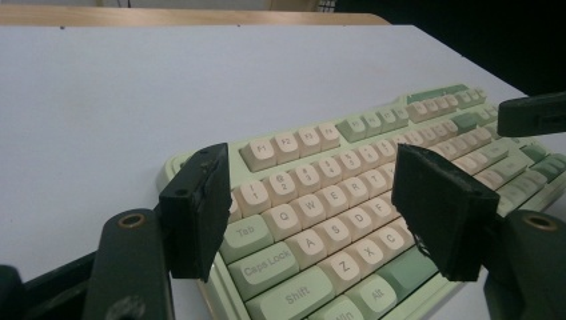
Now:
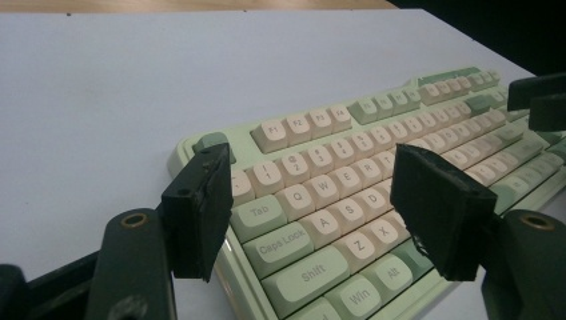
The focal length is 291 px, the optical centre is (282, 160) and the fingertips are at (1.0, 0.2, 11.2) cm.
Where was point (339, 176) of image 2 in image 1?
[326, 195]
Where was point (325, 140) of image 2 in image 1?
[312, 159]
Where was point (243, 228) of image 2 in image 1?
[229, 249]
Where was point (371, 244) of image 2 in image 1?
[356, 265]
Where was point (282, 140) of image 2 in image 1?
[270, 159]
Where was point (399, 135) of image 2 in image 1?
[386, 153]
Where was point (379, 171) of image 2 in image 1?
[366, 190]
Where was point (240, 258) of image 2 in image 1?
[225, 279]
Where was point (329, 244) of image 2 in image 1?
[314, 264]
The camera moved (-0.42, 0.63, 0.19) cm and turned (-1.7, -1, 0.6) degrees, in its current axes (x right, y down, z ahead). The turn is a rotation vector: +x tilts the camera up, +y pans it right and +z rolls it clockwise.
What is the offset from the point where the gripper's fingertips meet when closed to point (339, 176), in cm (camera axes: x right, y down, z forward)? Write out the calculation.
In image 1: (326, 195)
Lens distortion: small
With the camera's turn undone = (326, 195) rotated by (1.7, 1, -0.6) degrees = (331, 186)
Disparity in y = 186 − 176 = 10 px
Pixels from centre = 186 − 160 = 26 px
Depth = (focal length × move down − pixels from centre × move ahead) ÷ disparity = (291 × 0.63 − 26 × 0.19) ÷ 10 = (183.33 − 4.94) ÷ 10 = 178.39 ÷ 10 = 17.8 cm
Right of the camera = (x − centre x) × depth ÷ focal length = (339 − 282) × 17.8 ÷ 291 = 3.5 cm
Down from the camera = (y − centre y) × depth ÷ focal length = (176 − 160) × 17.8 ÷ 291 = 1.0 cm
Offset = (right, down, depth) − fingertips = (3.5, 1.0, 17.8) − (1.0, 0.2, 11.2) = (2.5, 0.8, 6.6) cm
Between the fingers? no
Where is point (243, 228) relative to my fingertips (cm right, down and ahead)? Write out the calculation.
In image 1: (229, 249)
Lens distortion: small
With the camera's turn undone = (229, 249) rotated by (1.7, 1, -0.6) degrees = (236, 240)
Disparity in y = 240 − 228 = 12 px
Pixels from centre = 240 − 160 = 80 px
Depth = (focal length × move down − pixels from centre × move ahead) ÷ disparity = (291 × 0.63 − 80 × 0.19) ÷ 12 = (183.33 − 15.2) ÷ 12 = 168.13 ÷ 12 = 14.0 cm
Right of the camera = (x − centre x) × depth ÷ focal length = (243 − 282) × 14.0 ÷ 291 = -1.9 cm
Down from the camera = (y − centre y) × depth ÷ focal length = (228 − 160) × 14.0 ÷ 291 = 3.3 cm
Offset = (right, down, depth) − fingertips = (-1.9, 3.3, 14.0) − (1.0, 0.2, 11.2) = (-2.9, 3.1, 2.8) cm
Between the fingers? no
